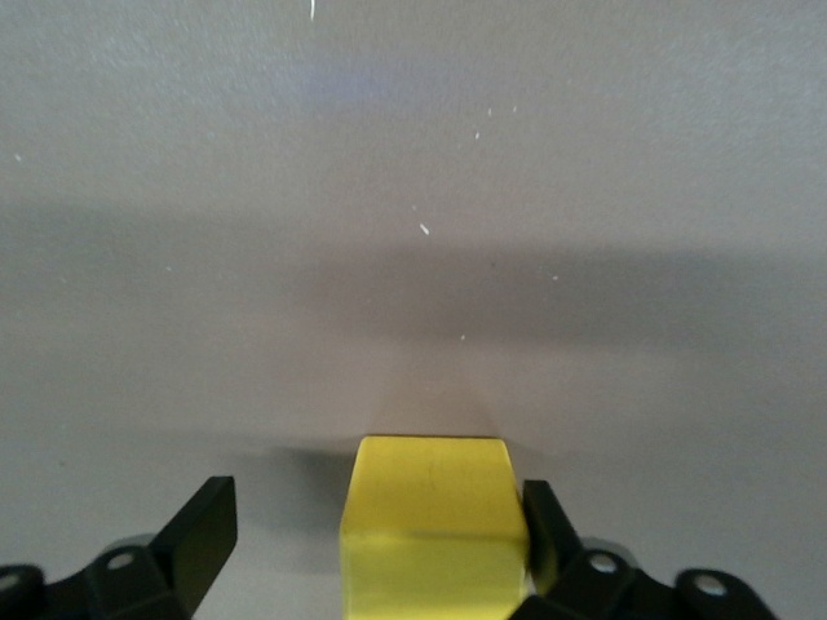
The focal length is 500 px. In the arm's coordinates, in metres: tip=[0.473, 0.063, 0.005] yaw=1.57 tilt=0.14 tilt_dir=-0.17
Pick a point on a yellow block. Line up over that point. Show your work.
Yellow block: at (433, 523)
Going straight down, the gripper lands at: (383, 493)
Offset right in the image ≈ 0.016 m
Offset up in the image ≈ 0.014 m (as if seen from straight overhead; perspective puts the point's pixel below the landing spot)
Image right, in the arm's axes = (cos(yaw), sin(yaw)) = (cos(1.57), sin(1.57)) = (0.001, 1.000)
Image up, in the arm's axes = (-sin(yaw), cos(yaw)) = (-1.000, 0.001)
Move = offset right × image right + offset up × image up = 0.016 × (0.001, 1.000) + 0.014 × (-1.000, 0.001) = (-0.014, 0.016) m
Target = tip + move = (0.473, 0.063) + (-0.014, 0.016) = (0.459, 0.079) m
Distance to move = √((-0.014)² + 0.016²) = 0.021 m
Lined up before moving (within 0.02 m)? 0.021 ≥ 0.02, so no
